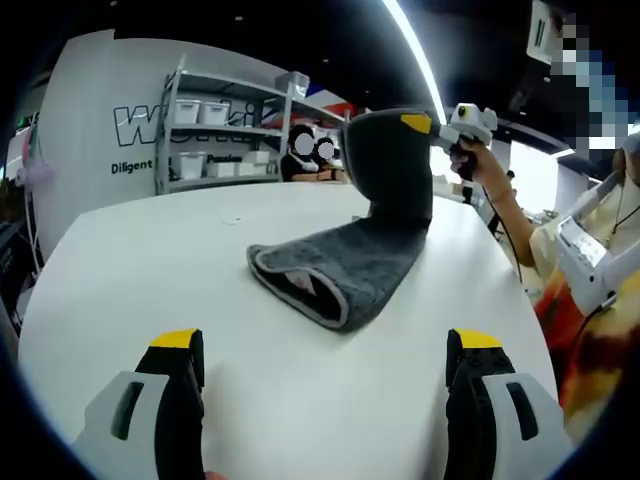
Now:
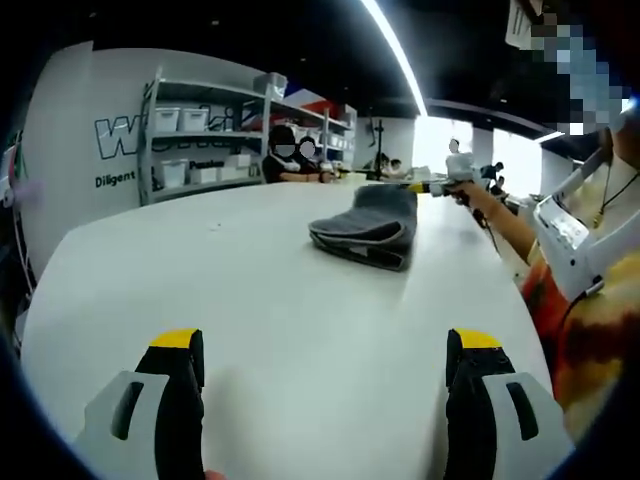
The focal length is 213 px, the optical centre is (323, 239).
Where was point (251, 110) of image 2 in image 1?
[272, 108]
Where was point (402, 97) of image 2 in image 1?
[422, 104]
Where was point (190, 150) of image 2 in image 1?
[209, 143]
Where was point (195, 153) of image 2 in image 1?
[214, 147]
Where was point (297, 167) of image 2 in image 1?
[315, 167]
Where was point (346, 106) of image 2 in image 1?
[366, 109]
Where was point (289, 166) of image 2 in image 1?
[307, 166]
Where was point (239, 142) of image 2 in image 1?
[258, 139]
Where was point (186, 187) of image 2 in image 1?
[203, 180]
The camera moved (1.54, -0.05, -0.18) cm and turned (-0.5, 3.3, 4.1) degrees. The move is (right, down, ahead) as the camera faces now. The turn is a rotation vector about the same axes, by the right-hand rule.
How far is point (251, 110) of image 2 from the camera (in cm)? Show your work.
In image 1: (272, 108)
Lens distortion: too large to triangulate
Depth by eye ≈ 275.5 cm
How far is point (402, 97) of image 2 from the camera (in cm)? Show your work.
In image 1: (422, 104)
Lens distortion: too large to triangulate
Depth by eye ≈ 411.6 cm
